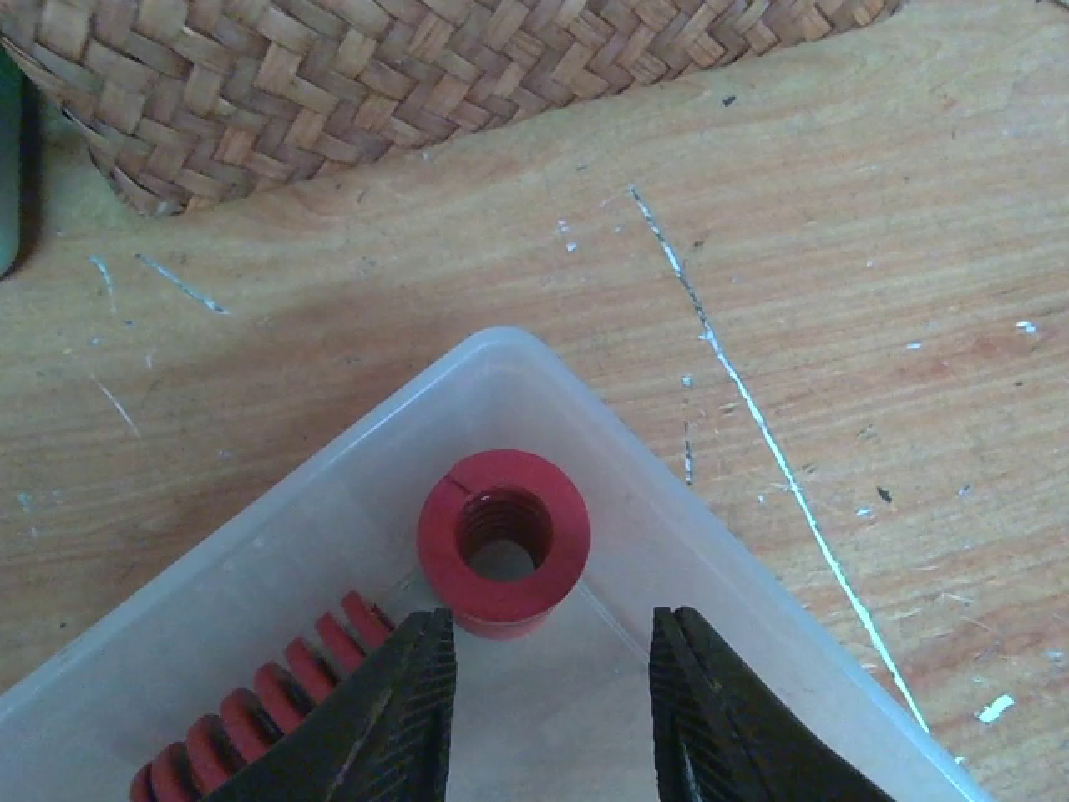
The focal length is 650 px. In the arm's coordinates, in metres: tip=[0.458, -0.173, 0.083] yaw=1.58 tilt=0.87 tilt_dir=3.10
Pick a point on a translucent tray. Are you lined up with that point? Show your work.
Translucent tray: at (552, 725)
Spot straight below the gripper: (537, 661)
Error right in the picture ≈ 0.003 m
Error up in the picture ≈ -0.014 m
Picture right, in the arm's axes = (cos(yaw), sin(yaw)) = (cos(1.58), sin(1.58)) = (-0.009, 1.000)
Picture up, in the arm's axes = (-sin(yaw), cos(yaw)) = (-1.000, -0.009)
Move = error right · picture right + error up · picture up = 0.003 · (-0.009, 1.000) + (-0.014) · (-1.000, -0.009) = (0.014, 0.003) m
Target = tip + move = (0.458, -0.173) + (0.014, 0.003) = (0.472, -0.170) m
Length of the move = √(0.014² + 0.003²) = 0.014 m
Lined up (within 0.02 m)? 0.014 < 0.02, so yes
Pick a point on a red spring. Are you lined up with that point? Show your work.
Red spring: at (224, 742)
Spot straight below the gripper: (537, 661)
Error right in the picture ≈ -0.061 m
Error up in the picture ≈ -0.016 m
Picture right, in the arm's axes = (cos(yaw), sin(yaw)) = (cos(1.58), sin(1.58)) = (-0.009, 1.000)
Picture up, in the arm's axes = (-sin(yaw), cos(yaw)) = (-1.000, -0.009)
Move = error right · picture right + error up · picture up = -0.061 · (-0.009, 1.000) + (-0.016) · (-1.000, -0.009) = (0.017, -0.061) m
Target = tip + move = (0.458, -0.173) + (0.017, -0.061) = (0.475, -0.234) m
Length of the move = √(0.017² + (-0.061)²) = 0.063 m
Lined up (within 0.02 m)? 0.063 ≥ 0.02, so no
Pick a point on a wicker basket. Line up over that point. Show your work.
Wicker basket: at (206, 101)
Spot straight below the gripper: (537, 661)
Error right in the picture ≈ -0.084 m
Error up in the picture ≈ 0.125 m
Picture right, in the arm's axes = (cos(yaw), sin(yaw)) = (cos(1.58), sin(1.58)) = (-0.009, 1.000)
Picture up, in the arm's axes = (-sin(yaw), cos(yaw)) = (-1.000, -0.009)
Move = error right · picture right + error up · picture up = -0.084 · (-0.009, 1.000) + 0.125 · (-1.000, -0.009) = (-0.124, -0.085) m
Target = tip + move = (0.458, -0.173) + (-0.124, -0.085) = (0.334, -0.258) m
Length of the move = √((-0.124)² + (-0.085)²) = 0.150 m
Lined up before the move (within 0.02 m)? 0.150 ≥ 0.02, so no
